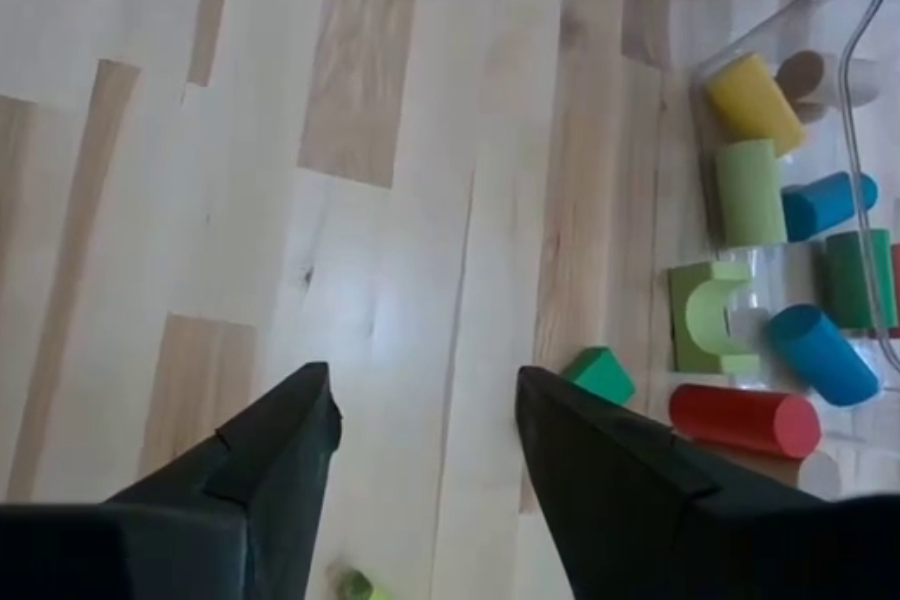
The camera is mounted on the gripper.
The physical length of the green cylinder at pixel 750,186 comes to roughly 2 inches.
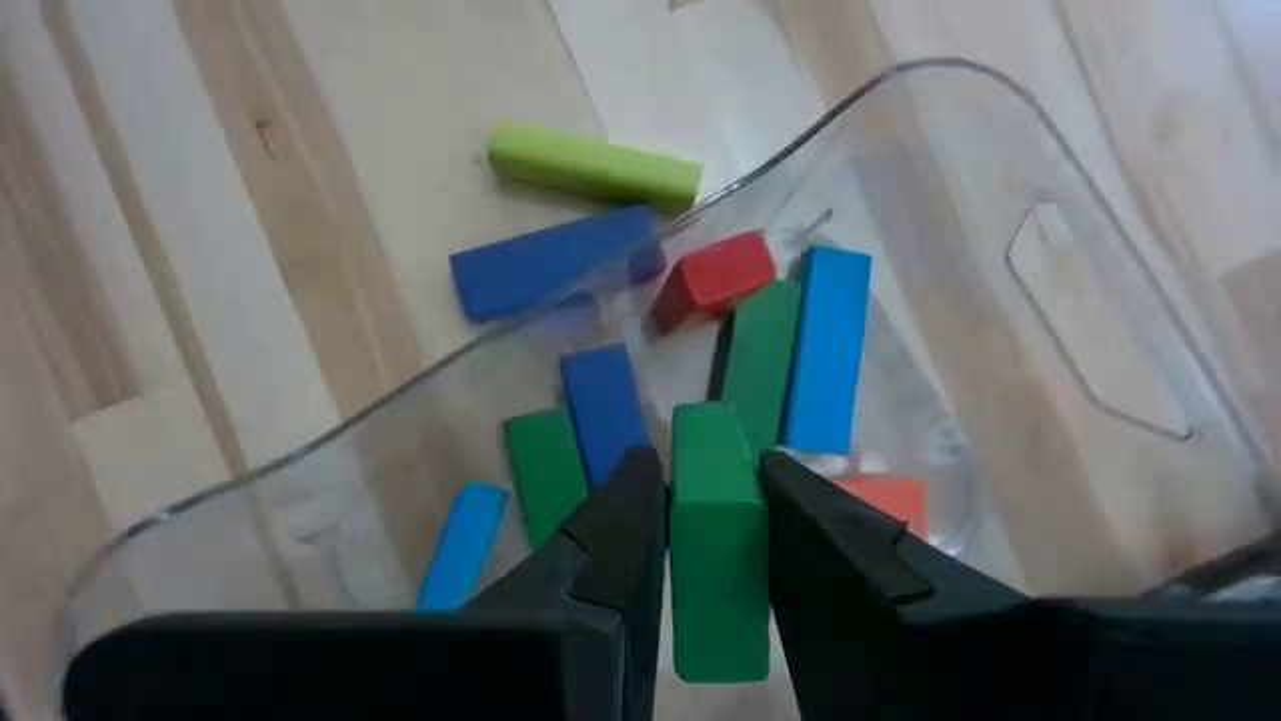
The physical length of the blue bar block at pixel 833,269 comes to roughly 3 inches.
